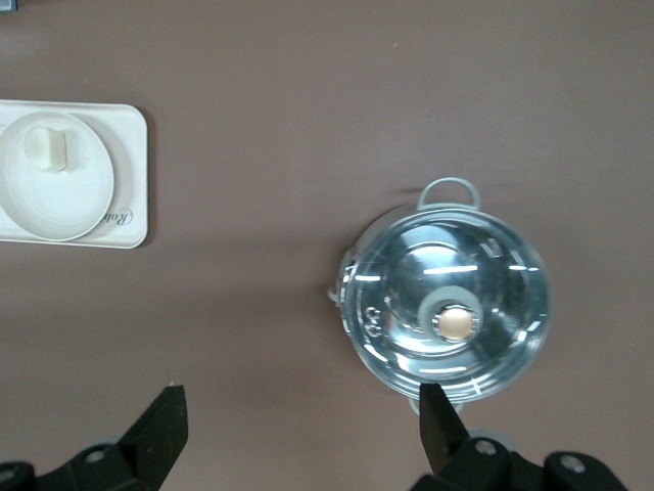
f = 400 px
Operator: Need to know the nearer one: the point at (17, 345) or the point at (525, 323).
Robot: the point at (525, 323)
Operator: Need to know the nearer one: the point at (505, 260) or the point at (110, 223).
Robot: the point at (505, 260)
Operator: Need to know the nearer one: the point at (401, 98) or the point at (84, 428).
Robot: the point at (401, 98)
Operator: Say how far the point at (401, 98) is from the point at (528, 67). (Unit: centimeters)
Robot: 18.2 centimeters
Operator: How far into the scene is the point at (528, 67), counting from the camera (centimeters)?
Robot: 55.2 centimeters
Operator: How far are the point at (505, 260) and the point at (525, 323) from each other (centimeters)?
Robot: 8.2 centimeters
Operator: Work out how far the point at (110, 223) is from the point at (17, 345). (Unit: centimeters)
Robot: 27.8 centimeters
